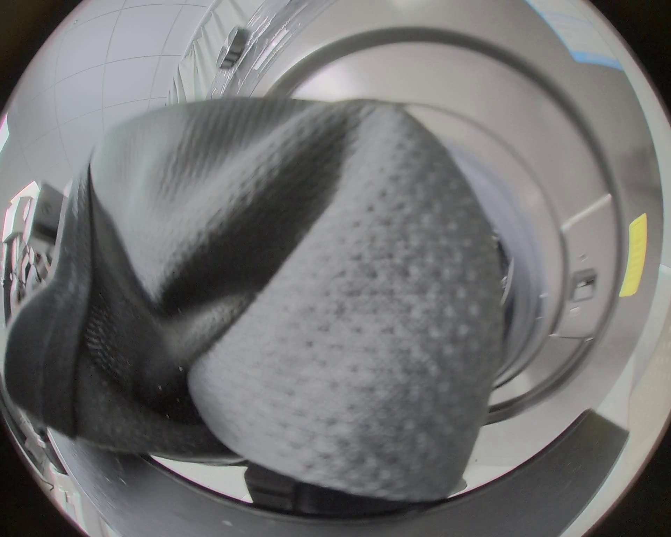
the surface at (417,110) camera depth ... 8.5 centimetres.
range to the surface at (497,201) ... 8.0 centimetres.
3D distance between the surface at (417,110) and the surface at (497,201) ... 7.4 centimetres.
